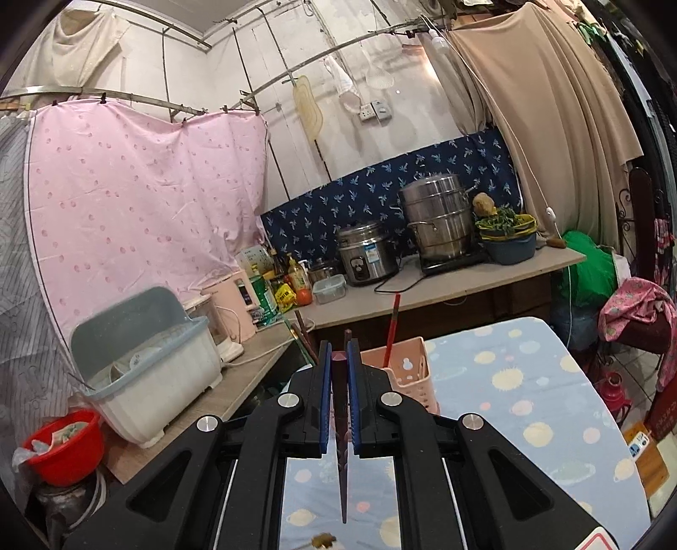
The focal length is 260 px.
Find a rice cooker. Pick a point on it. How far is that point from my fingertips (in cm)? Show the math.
Where the fingertips would meet: at (342, 356), depth ≈ 12.9 cm
Rice cooker: at (366, 254), depth ≈ 111.4 cm
Forward = object depth - fingertip depth = 111.4 - 12.9 = 98.5 cm
Right of the fingertips ≈ 11.1 cm
Down from the fingertips ≈ -16.5 cm
Straight-line distance = sqrt(forward^2 + right^2 + down^2) = sqrt(98.5^2 + 11.1^2 + (-16.5)^2) = 100.5 cm
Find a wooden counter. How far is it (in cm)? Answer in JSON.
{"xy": [444, 279], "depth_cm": 91.0}
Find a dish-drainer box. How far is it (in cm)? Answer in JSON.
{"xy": [148, 364], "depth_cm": 43.1}
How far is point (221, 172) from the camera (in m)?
1.18
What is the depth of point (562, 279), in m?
0.76
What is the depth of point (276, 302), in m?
1.27
